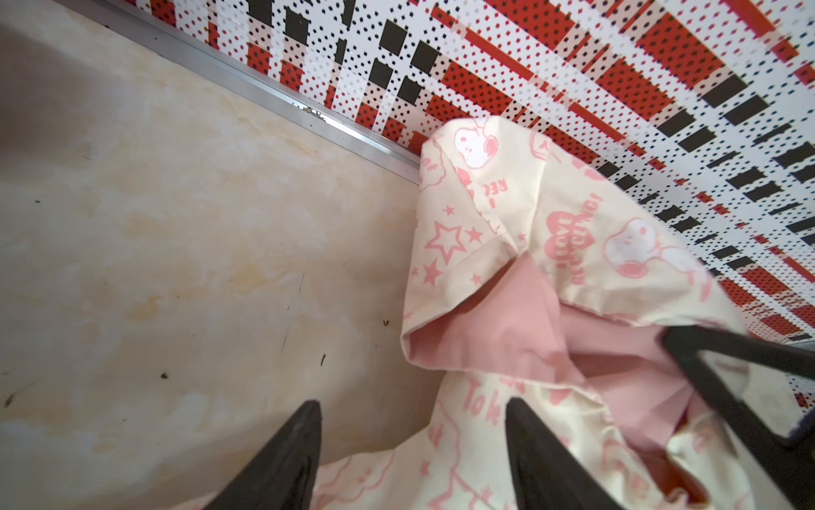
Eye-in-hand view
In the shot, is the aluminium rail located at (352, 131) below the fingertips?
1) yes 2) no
2)
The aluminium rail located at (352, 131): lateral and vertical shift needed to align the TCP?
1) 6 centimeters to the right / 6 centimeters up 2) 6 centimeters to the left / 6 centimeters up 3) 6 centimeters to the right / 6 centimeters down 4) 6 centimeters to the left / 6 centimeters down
2)
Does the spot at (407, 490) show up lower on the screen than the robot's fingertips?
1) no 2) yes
2)
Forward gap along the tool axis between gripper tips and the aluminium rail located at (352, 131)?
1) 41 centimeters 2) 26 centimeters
2)
